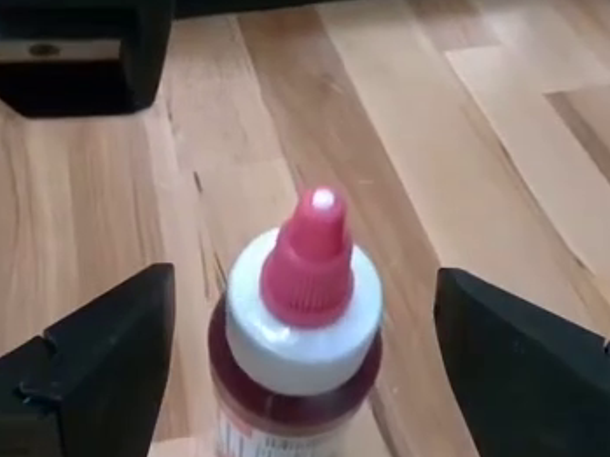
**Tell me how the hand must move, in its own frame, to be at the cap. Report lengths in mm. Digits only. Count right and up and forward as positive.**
[-3, 8, -7]

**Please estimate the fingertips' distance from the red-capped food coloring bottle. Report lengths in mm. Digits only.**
10

